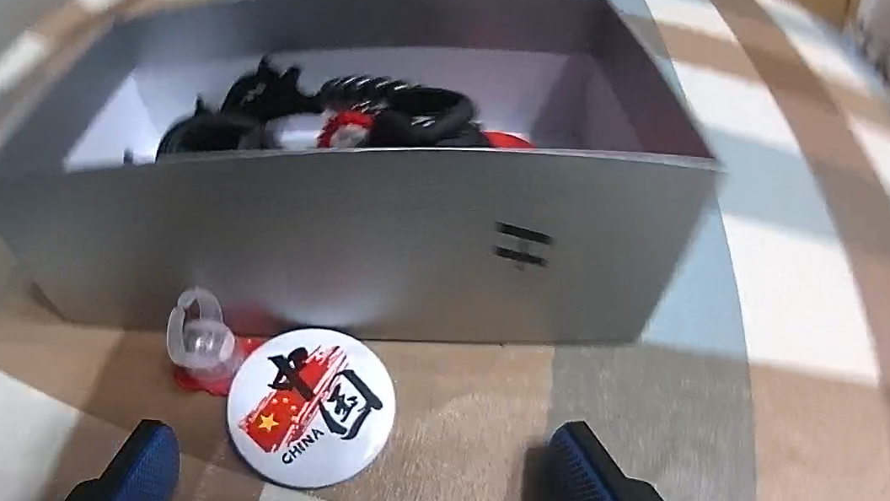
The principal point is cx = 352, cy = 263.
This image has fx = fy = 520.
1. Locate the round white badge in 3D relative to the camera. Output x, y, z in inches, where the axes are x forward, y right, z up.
(4.9, -0.6, -1.1)
